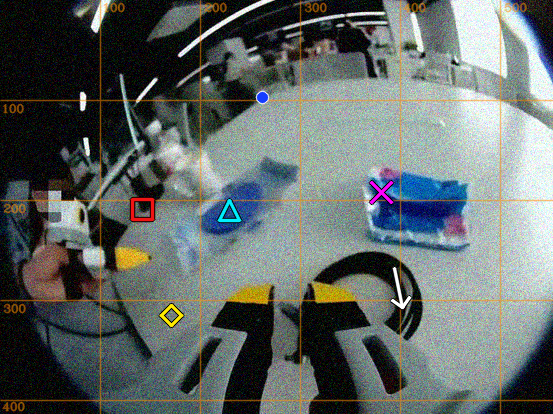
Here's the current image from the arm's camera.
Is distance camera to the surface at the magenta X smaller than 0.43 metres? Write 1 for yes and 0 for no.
1

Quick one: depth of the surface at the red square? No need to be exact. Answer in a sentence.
The range from the camera to the surface at the red square is 0.39 metres.

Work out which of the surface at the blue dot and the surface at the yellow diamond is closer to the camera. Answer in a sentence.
In this photo, of the surface at the blue dot and the surface at the yellow diamond, the one closer to the camera is the surface at the yellow diamond.

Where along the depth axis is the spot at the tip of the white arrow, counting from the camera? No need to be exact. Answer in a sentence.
From the viewpoint of this photo, the spot at the tip of the white arrow is 0.11 metres away.

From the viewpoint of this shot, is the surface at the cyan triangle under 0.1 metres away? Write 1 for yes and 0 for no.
0

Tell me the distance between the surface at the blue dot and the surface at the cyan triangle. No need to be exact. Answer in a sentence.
The surface at the cyan triangle lies at a distance from the surface at the blue dot of about 2.77 metres.

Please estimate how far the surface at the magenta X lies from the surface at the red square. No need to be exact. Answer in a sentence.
The estimated distance from the surface at the red square to the surface at the magenta X is 0.54 metres.

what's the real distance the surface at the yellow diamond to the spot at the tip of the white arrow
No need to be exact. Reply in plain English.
Straight-line distance, the surface at the yellow diamond to the spot at the tip of the white arrow: 0.26 metres.

